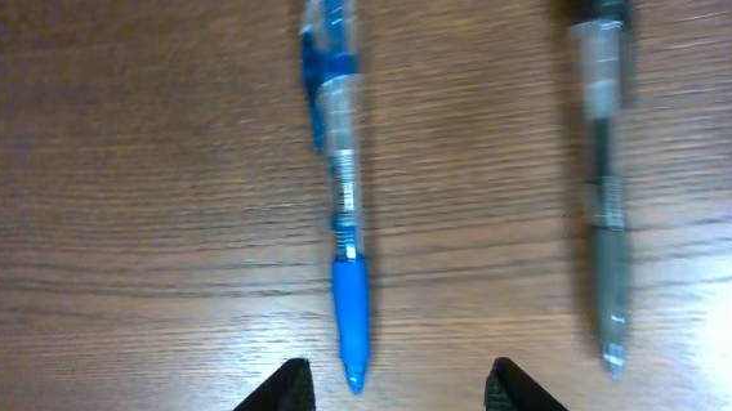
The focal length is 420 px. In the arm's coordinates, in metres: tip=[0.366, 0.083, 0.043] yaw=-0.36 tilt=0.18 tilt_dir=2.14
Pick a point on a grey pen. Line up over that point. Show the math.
Grey pen: at (605, 23)
Spot straight below the gripper: (425, 281)
Gap right in the image ≈ 0.043 m
Gap up in the image ≈ 0.078 m
Image right, in the arm's axes = (cos(yaw), sin(yaw)) = (cos(-0.36), sin(-0.36)) = (0.936, -0.352)
Image up, in the arm's axes = (-sin(yaw), cos(yaw)) = (0.352, 0.936)
Move = gap right * image right + gap up * image up = 0.043 * (0.936, -0.352) + 0.078 * (0.352, 0.936) = (0.068, 0.058) m
New position = tip + move = (0.366, 0.083) + (0.068, 0.058) = (0.434, 0.141) m
Length of the move = sqrt(0.068^2 + 0.058^2) = 0.089 m
Already lined up (within 0.02 m)? 0.089 >= 0.02, so no
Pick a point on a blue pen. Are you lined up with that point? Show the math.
Blue pen: at (330, 19)
Spot straight below the gripper: (425, 281)
Gap right in the image ≈ -0.028 m
Gap up in the image ≈ 0.079 m
Image right, in the arm's axes = (cos(yaw), sin(yaw)) = (cos(-0.36), sin(-0.36)) = (0.936, -0.352)
Image up, in the arm's axes = (-sin(yaw), cos(yaw)) = (0.352, 0.936)
Move = gap right * image right + gap up * image up = -0.028 * (0.936, -0.352) + 0.079 * (0.352, 0.936) = (0.002, 0.084) m
New position = tip + move = (0.366, 0.083) + (0.002, 0.084) = (0.368, 0.167) m
Length of the move = sqrt(0.002^2 + 0.084^2) = 0.084 m
Lined up (within 0.02 m)? 0.084 >= 0.02, so no
